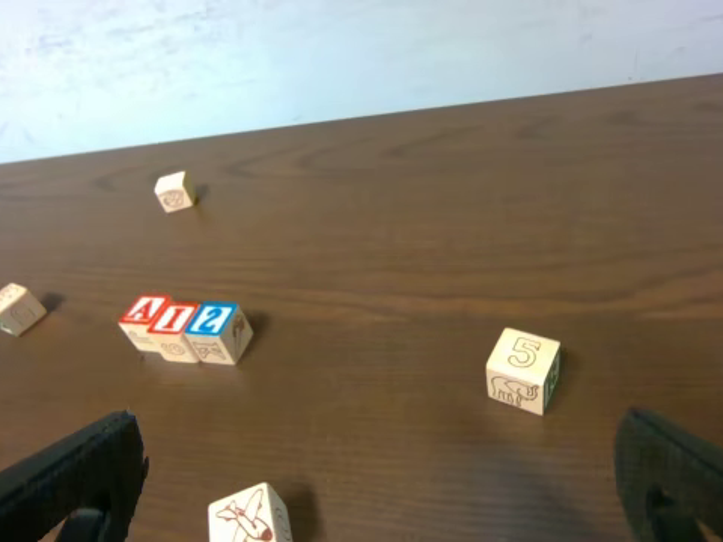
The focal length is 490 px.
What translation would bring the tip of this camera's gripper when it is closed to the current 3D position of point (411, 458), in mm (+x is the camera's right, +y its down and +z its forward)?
(25, 64, 161)

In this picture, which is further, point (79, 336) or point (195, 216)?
point (195, 216)

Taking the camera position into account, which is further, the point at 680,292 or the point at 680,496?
the point at 680,292

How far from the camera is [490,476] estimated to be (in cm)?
23.9

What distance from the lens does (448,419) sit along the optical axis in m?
0.268

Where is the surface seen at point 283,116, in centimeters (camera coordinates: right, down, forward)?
(-10.5, -21.1, 66.8)

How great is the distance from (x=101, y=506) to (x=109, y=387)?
11.55 inches

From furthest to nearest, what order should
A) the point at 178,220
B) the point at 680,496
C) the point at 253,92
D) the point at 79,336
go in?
the point at 253,92, the point at 178,220, the point at 79,336, the point at 680,496

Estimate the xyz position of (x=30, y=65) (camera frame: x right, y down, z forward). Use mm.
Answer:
(-477, -297, 707)

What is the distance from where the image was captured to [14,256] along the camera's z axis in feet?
1.733

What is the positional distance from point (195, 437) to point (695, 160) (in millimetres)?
437

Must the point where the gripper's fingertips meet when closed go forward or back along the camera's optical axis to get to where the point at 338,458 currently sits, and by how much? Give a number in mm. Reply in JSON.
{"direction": "forward", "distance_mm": 171}

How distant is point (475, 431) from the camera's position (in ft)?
0.851

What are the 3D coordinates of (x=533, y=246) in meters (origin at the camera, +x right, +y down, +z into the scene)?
(0.128, -0.018, 0.360)

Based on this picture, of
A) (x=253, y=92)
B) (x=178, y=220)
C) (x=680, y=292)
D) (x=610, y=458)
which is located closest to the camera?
(x=610, y=458)

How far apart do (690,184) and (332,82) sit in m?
0.422

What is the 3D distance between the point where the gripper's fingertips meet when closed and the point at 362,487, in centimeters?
17.3

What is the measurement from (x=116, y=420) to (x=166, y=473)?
8.70 inches

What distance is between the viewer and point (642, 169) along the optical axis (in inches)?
15.94

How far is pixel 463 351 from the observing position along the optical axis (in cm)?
30.1

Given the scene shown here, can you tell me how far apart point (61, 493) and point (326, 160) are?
0.493 metres

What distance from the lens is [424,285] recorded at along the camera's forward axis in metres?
0.355

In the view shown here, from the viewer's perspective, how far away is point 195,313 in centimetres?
34.0

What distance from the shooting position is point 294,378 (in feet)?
1.035

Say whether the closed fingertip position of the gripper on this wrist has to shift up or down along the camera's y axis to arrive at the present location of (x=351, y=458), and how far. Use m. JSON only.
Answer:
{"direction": "down", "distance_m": 0.067}

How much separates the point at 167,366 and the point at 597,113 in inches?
18.41

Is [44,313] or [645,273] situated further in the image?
[44,313]
